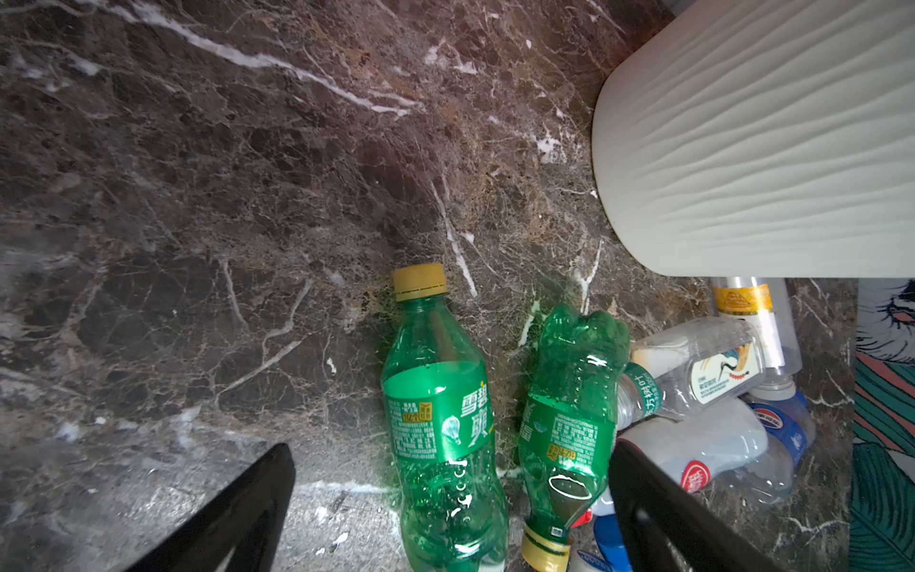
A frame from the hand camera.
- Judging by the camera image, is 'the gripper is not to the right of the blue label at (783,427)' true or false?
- True
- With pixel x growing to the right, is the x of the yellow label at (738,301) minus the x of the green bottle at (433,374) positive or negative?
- Positive
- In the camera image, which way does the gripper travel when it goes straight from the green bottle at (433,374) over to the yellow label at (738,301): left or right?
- Right
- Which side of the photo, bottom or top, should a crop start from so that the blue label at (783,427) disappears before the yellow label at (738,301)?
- Bottom
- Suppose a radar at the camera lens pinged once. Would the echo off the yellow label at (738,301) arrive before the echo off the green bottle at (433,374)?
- No
